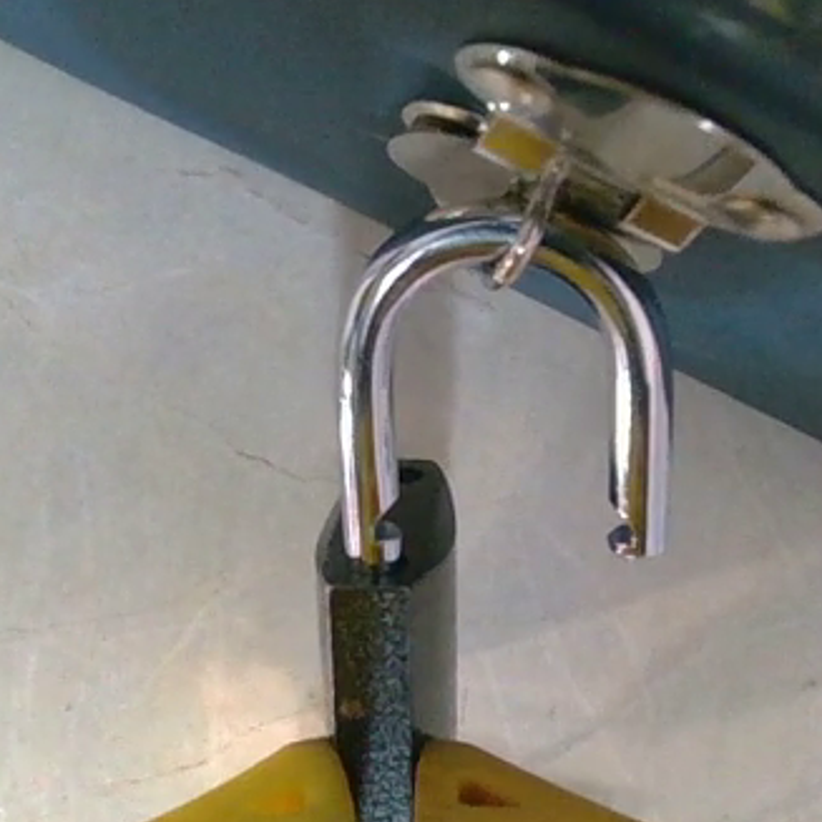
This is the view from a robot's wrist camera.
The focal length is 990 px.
[request] sideways offset the blue tin seen at <81, 54> vs gripper
Measure in inches. Count right as positive.
[reply] -1.2
[request] find the forward offset of the blue tin seen at <81, 54> from the fingertips along the tool axis
Measure in inches.
[reply] 1.5
[request] The distance from the gripper fingertips to the padlock seen at <383, 629> is what in inches?
[reply] 0.8
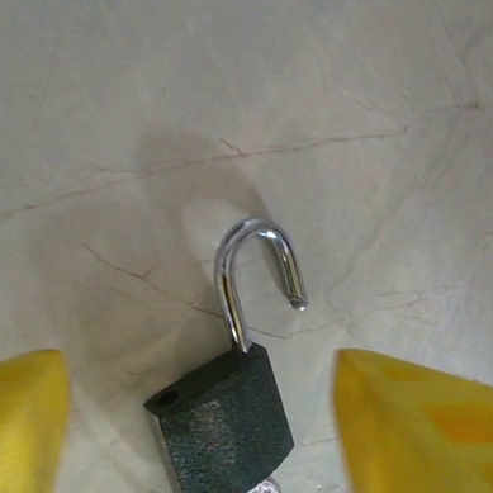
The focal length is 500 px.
[request] sideways offset the padlock seen at <221, 423> vs gripper
Measure in inches. Positive means right.
[reply] 0.2
[request] find the forward offset of the padlock seen at <221, 423> from the fingertips along the tool axis
Measure in inches.
[reply] 0.3
